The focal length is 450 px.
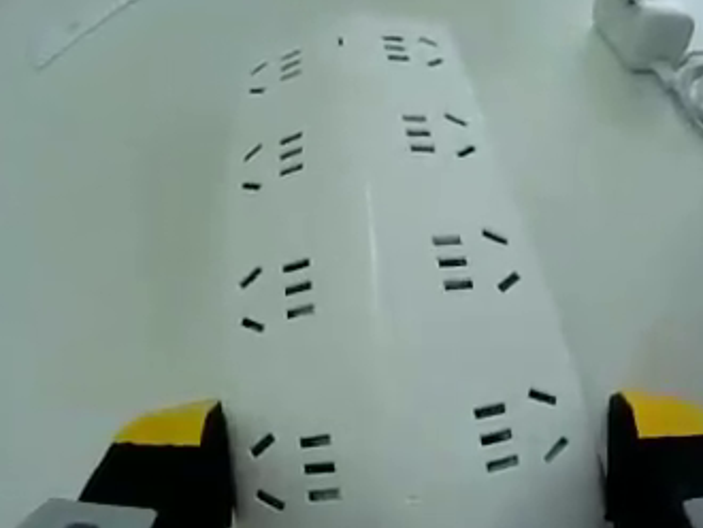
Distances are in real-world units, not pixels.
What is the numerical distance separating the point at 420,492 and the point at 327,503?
0.067 ft

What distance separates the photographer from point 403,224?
0.389ft

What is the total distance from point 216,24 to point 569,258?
8.91 inches

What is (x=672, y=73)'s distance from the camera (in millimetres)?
165

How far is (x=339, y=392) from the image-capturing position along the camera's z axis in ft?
0.33

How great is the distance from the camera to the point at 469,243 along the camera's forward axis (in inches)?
4.61

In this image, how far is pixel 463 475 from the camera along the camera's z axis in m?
0.09

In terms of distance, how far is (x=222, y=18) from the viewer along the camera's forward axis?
23.1cm

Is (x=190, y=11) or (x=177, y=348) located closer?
(x=177, y=348)

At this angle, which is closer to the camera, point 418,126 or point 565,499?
point 565,499

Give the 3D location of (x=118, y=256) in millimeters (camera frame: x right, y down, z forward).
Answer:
(-93, 0, 162)

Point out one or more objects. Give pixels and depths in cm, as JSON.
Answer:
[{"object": "white desk", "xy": [90, 196], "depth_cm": 17.9}, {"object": "strip", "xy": [388, 303], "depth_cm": 10.8}]

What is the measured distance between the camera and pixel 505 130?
0.547 feet

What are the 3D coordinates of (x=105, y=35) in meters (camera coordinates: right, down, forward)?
(-0.176, -0.147, 0.248)

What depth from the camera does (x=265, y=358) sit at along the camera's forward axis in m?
0.11

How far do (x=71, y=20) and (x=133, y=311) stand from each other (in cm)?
28.3

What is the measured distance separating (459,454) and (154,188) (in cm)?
15.3

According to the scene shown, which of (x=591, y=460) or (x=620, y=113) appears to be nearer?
(x=591, y=460)
